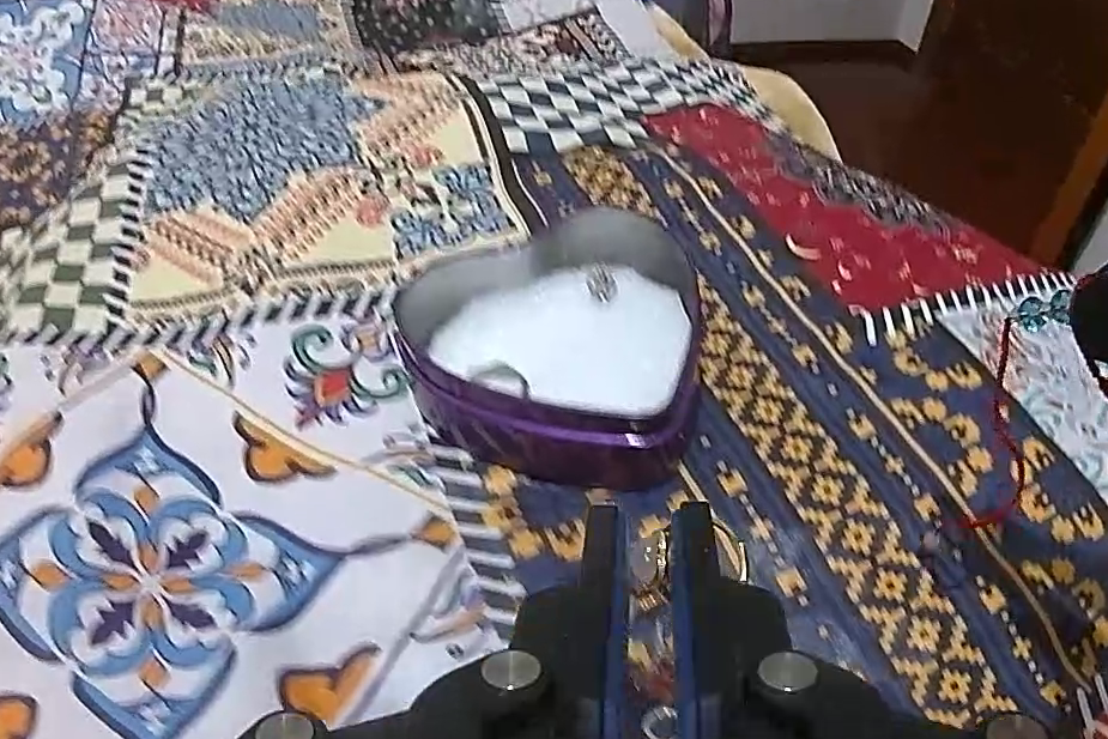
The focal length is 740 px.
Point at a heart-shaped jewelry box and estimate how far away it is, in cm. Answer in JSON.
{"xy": [581, 448], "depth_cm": 20.7}
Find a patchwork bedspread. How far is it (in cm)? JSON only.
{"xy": [143, 497], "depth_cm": 18.2}
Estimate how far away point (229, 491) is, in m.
0.201
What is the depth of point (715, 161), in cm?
35.2
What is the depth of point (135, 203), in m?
0.270
